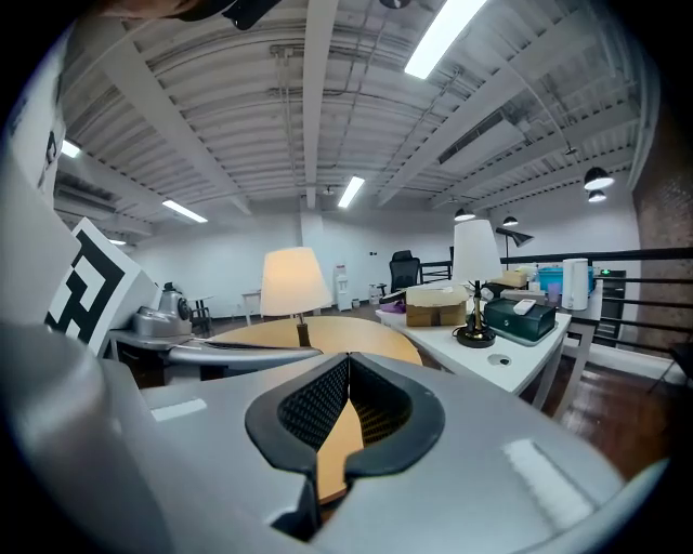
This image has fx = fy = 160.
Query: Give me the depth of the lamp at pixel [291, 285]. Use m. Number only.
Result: 0.4
